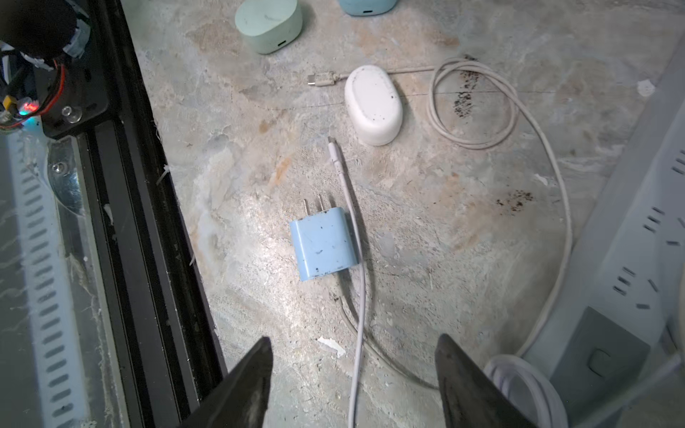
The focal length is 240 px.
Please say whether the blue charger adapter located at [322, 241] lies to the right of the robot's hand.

no

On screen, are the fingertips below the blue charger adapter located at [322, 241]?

yes

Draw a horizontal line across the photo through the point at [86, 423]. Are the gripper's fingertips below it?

no

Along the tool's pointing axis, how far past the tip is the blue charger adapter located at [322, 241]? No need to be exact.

9 cm

